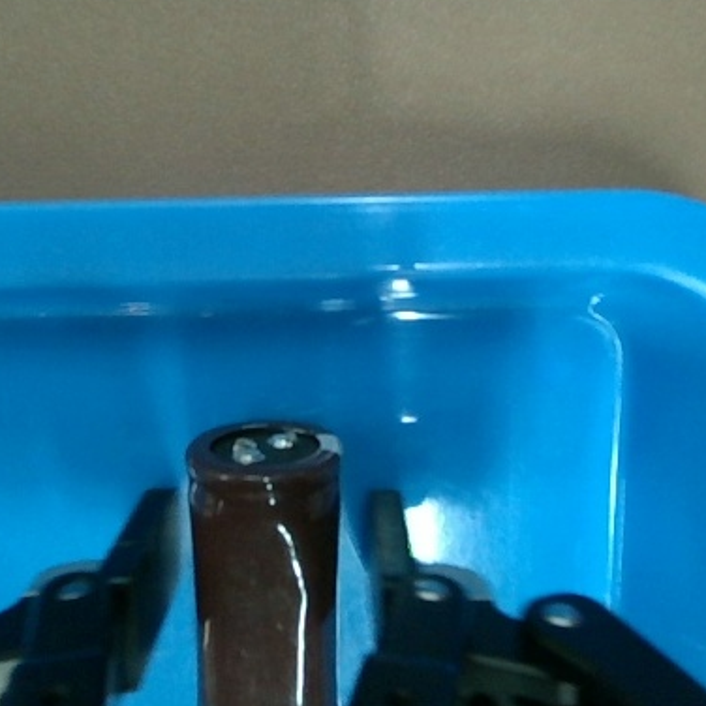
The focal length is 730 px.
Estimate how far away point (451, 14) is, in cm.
14.4
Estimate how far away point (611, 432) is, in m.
0.153
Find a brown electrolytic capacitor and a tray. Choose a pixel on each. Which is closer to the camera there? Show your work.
Brown electrolytic capacitor: pixel (261, 477), depth ≈ 12.2 cm
Tray: pixel (583, 380), depth ≈ 15.1 cm
Comparison: 12.2 < 15.1
Closer: brown electrolytic capacitor
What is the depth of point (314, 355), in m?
0.150
